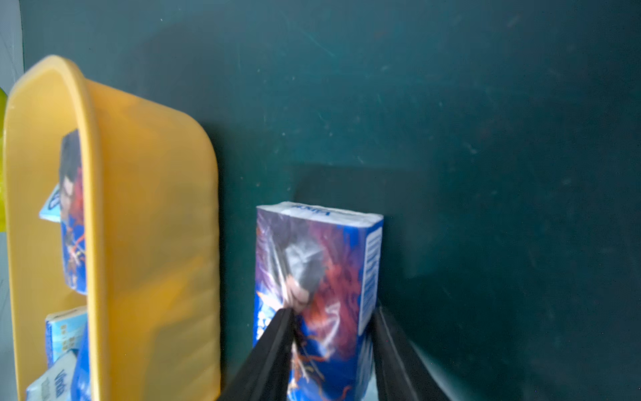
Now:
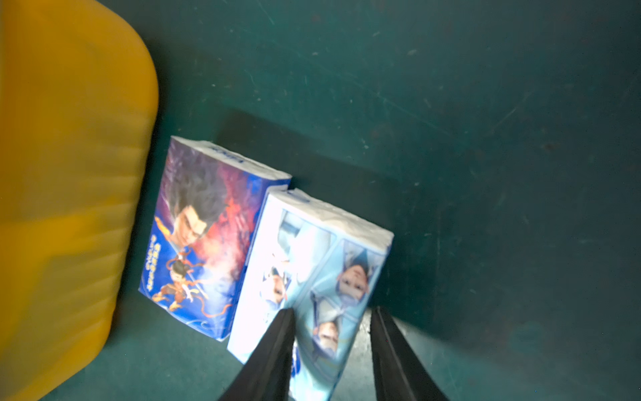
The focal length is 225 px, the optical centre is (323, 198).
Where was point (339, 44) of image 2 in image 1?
[410, 49]
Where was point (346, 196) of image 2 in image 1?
[460, 217]
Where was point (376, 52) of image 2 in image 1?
[460, 41]
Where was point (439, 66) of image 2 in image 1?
[560, 25]
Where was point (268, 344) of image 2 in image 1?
on the gripper
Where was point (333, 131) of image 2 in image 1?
[425, 144]
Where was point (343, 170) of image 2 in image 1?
[449, 186]
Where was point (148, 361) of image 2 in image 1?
out of view
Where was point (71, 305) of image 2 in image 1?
[185, 378]
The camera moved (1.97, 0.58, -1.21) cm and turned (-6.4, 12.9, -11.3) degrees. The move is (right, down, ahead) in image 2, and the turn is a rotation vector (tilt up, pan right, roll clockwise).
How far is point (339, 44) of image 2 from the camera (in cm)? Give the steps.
Match in image 1: (410, 49)
Lens distortion: small, but non-square pixels can throw off triangulation
Depth ≈ 10.8 cm
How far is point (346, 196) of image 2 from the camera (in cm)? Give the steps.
Match in image 1: (460, 217)
Lens distortion: small
With the camera's turn undone = (460, 217) rotated by (6.4, -12.9, 11.3) degrees = (394, 210)
Disparity in x = 394 - 346 = 48 px
Pixels from centre = 394 - 323 = 71 px
Depth = (focal length * move right - pixels from centre * move ahead) / disparity = (225 * 1.97 - 71 * (-1.21)) / 48 = (443.25 - (-85.91)) / 48 = 529.16 / 48 = 11.0 cm
